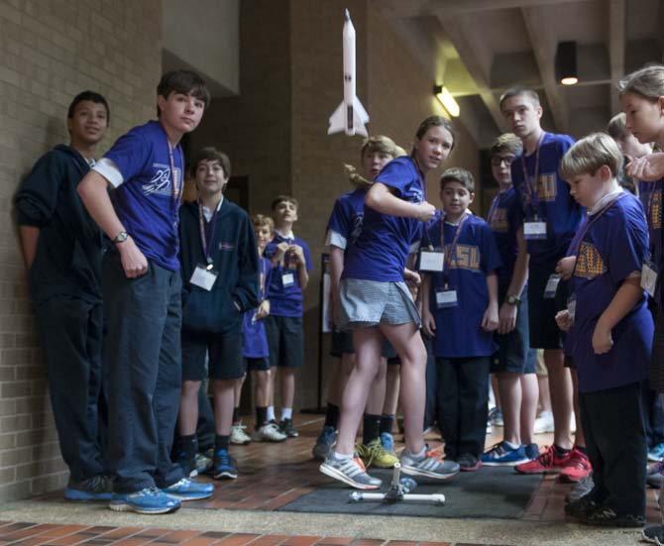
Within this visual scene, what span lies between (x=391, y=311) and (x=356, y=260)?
30cm

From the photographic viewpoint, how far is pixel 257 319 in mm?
5824

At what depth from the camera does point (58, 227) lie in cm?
366

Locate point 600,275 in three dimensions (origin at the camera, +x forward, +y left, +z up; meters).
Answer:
(2.83, -0.95, -0.01)

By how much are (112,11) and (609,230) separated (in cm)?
297

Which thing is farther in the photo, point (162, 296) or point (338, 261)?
point (338, 261)

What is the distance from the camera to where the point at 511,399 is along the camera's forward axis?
430 centimetres

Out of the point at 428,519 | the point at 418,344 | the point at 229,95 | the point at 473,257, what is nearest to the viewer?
the point at 428,519

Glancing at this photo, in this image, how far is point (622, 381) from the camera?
8.87ft

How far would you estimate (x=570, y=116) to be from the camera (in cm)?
1349

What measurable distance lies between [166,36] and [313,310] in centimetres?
296

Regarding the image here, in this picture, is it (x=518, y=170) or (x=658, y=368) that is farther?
(x=518, y=170)

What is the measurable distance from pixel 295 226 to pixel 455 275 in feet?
13.1

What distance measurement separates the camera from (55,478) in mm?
3807

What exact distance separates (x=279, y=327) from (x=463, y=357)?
247 cm

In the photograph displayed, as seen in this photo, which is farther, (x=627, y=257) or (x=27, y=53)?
(x=27, y=53)

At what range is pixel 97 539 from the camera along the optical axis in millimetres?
2719

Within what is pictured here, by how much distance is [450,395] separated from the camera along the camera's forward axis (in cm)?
416

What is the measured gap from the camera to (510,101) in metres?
3.93

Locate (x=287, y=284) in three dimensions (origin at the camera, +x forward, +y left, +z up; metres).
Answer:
(6.40, 0.35, -0.10)

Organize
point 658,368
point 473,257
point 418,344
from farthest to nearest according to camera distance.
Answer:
point 473,257
point 418,344
point 658,368

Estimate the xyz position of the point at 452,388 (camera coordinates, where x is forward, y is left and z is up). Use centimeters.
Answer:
(417, -63, -61)

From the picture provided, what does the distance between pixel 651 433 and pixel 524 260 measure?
1.13 metres
